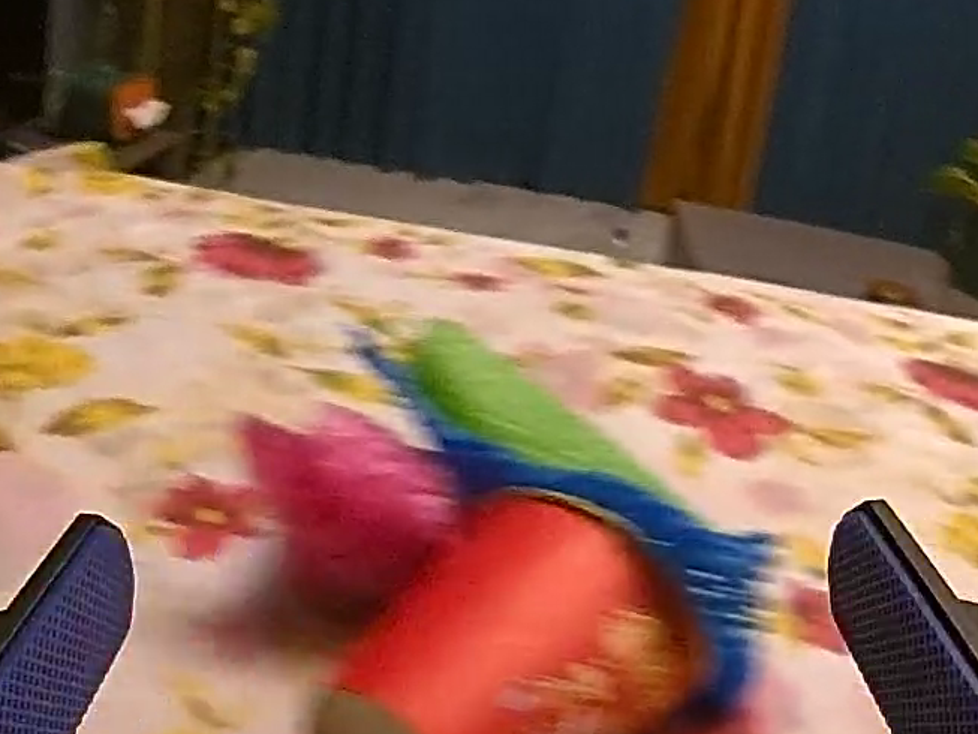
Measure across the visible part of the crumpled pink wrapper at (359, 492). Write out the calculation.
Real size ≈ 4.8 cm
Endpoints: (278, 524), (437, 463)
Apparent size = sqrt((437 - 278)^2 + (524 - 463)^2) = 170 px
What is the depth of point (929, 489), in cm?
37.5
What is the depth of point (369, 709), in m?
0.173
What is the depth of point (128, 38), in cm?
204.6
